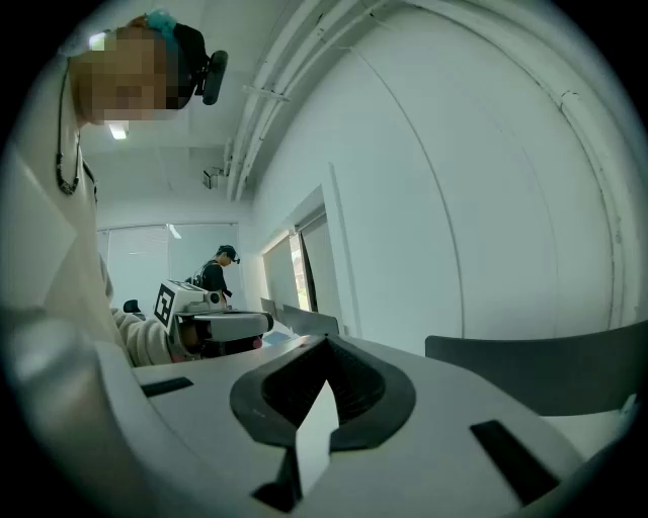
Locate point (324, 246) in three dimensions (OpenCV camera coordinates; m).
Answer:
(-0.016, -0.106, 1.308)

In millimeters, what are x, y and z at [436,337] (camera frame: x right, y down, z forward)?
(305, 218, 341)

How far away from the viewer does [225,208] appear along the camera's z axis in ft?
7.779

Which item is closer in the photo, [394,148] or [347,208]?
[394,148]

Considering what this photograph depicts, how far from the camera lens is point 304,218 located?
1.413m

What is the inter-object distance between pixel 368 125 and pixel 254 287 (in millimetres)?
2639

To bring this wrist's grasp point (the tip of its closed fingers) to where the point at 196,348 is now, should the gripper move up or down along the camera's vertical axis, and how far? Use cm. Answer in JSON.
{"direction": "down", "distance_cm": 7.0}

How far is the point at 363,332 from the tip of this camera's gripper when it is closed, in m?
0.699

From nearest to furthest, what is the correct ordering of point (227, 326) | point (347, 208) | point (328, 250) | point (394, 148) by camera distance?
1. point (227, 326)
2. point (394, 148)
3. point (347, 208)
4. point (328, 250)

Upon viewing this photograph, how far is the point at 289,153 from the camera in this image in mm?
1334

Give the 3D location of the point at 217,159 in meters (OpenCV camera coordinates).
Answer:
(-2.014, -1.836, 2.177)

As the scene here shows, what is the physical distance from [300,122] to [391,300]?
164.9cm

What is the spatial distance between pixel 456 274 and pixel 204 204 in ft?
10.594

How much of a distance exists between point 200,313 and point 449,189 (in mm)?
671

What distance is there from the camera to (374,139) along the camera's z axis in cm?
59.0

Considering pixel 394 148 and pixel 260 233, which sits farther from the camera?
pixel 260 233

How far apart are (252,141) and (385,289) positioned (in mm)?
1988

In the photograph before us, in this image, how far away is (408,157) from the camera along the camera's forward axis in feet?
1.573

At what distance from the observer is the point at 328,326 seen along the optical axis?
779 millimetres

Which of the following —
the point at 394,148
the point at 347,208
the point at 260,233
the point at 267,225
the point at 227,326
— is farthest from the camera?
the point at 260,233

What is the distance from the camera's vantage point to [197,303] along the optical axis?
187 millimetres

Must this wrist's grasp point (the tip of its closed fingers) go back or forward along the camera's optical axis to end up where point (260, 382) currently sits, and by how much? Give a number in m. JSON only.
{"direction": "back", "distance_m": 0.059}

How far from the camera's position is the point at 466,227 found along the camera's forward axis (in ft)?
1.172

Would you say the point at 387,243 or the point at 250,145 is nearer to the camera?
the point at 387,243

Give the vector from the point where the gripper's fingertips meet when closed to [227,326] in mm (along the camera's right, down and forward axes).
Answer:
(-113, 29, 51)

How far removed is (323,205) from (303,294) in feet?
3.002

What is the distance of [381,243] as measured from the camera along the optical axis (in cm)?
61.3
